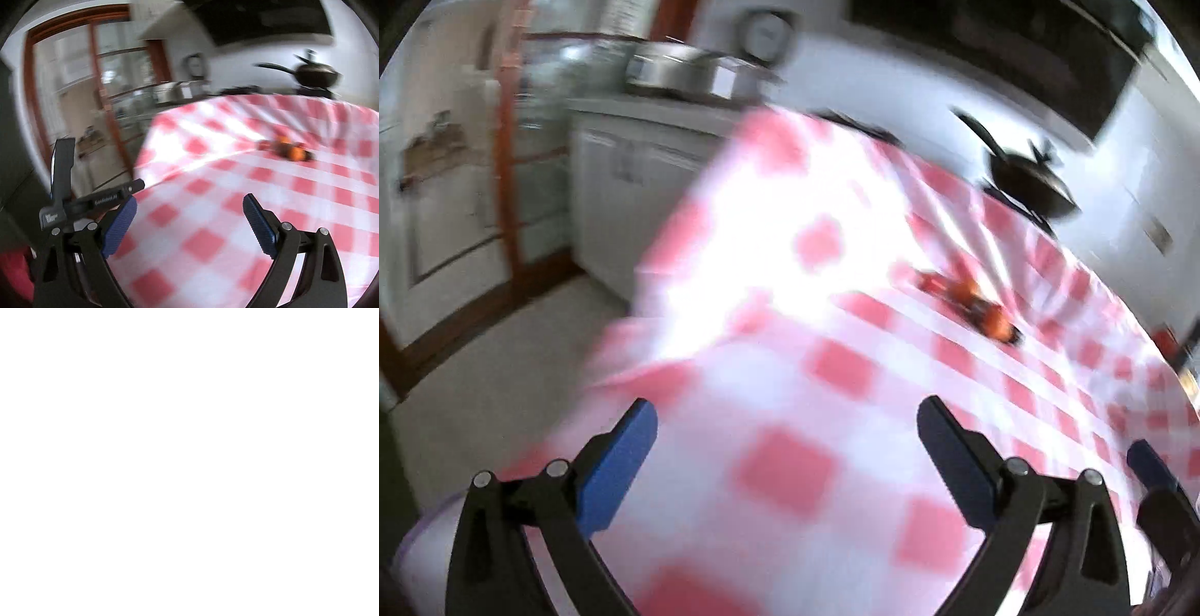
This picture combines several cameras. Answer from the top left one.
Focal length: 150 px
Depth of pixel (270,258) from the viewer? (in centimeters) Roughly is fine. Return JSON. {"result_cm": 16}
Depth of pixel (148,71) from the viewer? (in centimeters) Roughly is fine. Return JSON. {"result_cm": 144}
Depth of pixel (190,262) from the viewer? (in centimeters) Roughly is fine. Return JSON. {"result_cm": 19}
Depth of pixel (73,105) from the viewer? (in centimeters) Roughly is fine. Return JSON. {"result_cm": 184}
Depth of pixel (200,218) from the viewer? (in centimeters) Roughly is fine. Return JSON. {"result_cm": 28}
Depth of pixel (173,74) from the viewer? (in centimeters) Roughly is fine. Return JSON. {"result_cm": 146}
